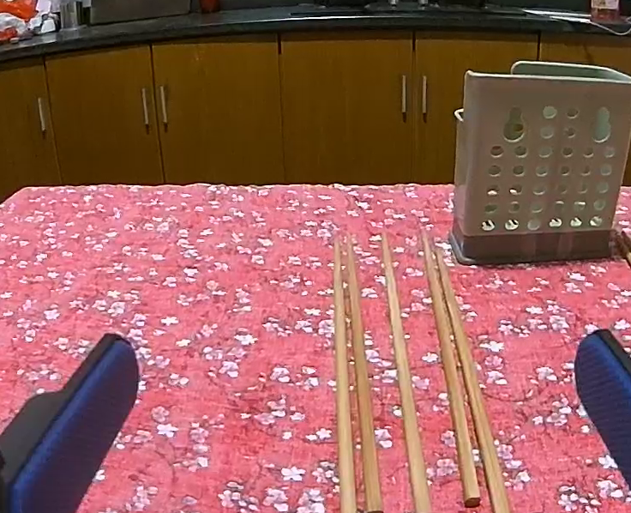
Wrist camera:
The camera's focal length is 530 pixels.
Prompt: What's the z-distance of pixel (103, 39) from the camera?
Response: 54.8 inches

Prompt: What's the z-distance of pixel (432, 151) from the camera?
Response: 59.8 inches

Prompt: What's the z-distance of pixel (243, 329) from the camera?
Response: 12.8 inches

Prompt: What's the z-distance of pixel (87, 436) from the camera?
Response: 3.5 inches

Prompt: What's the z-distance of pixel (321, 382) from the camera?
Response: 11.1 inches

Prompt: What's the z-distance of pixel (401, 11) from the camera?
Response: 56.3 inches

